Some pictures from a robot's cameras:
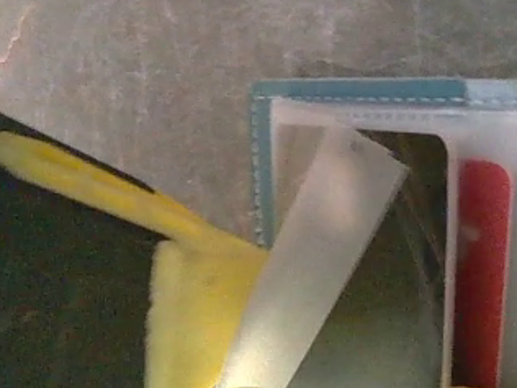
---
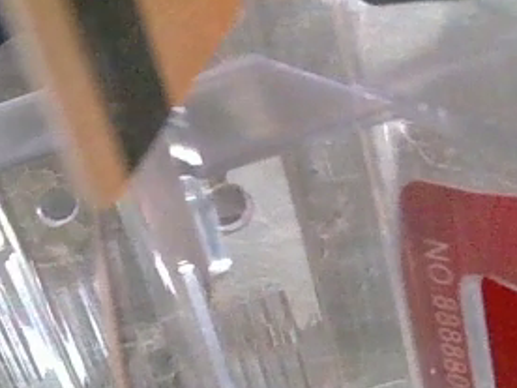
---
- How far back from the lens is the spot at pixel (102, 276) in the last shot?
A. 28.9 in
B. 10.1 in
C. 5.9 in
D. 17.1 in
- C.
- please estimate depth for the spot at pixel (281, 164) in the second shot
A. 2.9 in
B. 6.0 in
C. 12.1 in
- B.
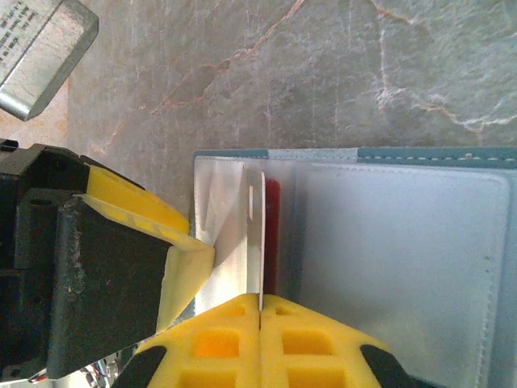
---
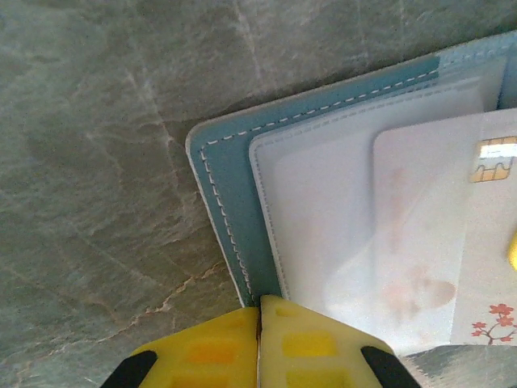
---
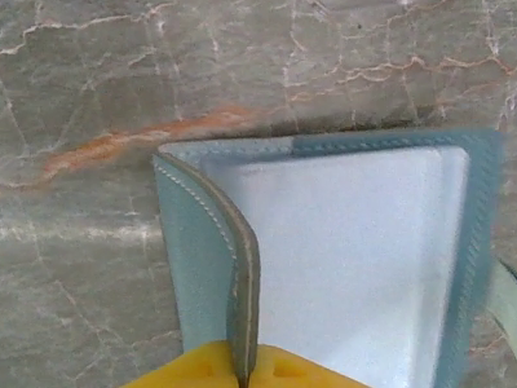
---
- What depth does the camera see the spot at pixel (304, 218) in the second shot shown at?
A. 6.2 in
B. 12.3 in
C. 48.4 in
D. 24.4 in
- A.
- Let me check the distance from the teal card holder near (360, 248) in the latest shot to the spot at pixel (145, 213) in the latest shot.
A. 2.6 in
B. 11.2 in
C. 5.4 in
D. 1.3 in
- A.
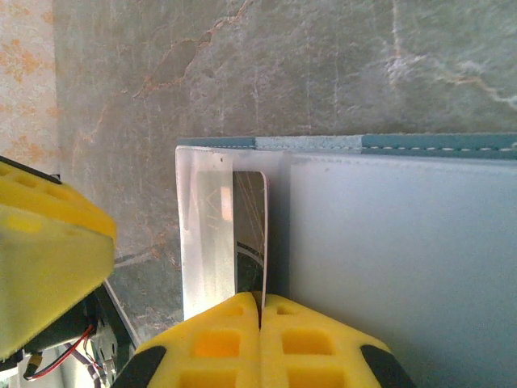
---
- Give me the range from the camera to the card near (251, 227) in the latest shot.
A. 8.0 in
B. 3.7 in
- B.
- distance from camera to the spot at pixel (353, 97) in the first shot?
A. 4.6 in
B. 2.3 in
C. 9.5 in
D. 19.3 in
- A.
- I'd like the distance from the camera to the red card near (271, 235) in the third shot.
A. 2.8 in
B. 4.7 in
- B.
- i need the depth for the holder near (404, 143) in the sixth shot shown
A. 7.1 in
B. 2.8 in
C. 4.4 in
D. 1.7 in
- B.
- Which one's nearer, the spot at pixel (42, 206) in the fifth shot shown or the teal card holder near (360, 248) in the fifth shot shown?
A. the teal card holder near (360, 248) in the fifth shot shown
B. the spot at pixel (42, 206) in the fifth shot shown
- B.
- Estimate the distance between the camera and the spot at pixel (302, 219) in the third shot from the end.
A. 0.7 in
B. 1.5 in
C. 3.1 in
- C.
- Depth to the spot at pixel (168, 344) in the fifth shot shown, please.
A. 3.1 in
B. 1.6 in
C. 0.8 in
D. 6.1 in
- D.
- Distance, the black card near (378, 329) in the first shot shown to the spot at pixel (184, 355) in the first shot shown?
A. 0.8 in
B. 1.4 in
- B.
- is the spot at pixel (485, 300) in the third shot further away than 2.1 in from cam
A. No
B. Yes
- B.
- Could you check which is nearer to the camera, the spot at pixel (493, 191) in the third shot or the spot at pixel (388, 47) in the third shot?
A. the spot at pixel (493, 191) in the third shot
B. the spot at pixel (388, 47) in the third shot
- A.
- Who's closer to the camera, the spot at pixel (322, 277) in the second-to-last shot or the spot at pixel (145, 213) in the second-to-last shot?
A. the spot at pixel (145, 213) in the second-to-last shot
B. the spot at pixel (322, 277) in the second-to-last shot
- A.
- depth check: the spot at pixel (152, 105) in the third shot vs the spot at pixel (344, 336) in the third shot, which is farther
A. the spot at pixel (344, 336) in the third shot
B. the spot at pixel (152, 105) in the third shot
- B.
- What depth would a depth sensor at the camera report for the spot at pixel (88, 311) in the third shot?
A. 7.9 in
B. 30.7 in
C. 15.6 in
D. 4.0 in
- D.
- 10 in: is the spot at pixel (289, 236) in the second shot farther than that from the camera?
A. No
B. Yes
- A.
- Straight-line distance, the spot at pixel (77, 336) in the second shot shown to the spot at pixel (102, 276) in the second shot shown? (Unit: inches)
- 0.6 in
